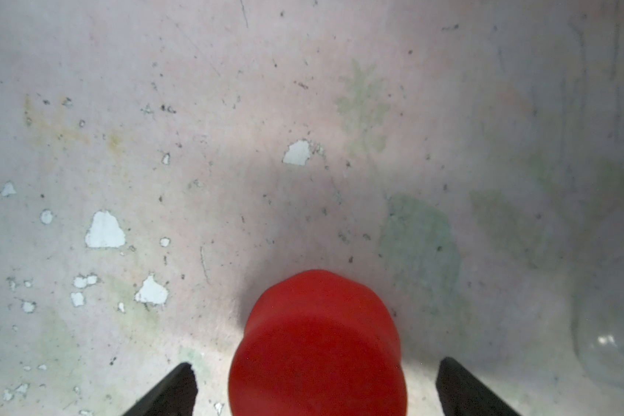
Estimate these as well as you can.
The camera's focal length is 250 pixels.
> Are the gripper fingertips closer than 0.04 meters to the red cap at [317, 364]?
yes
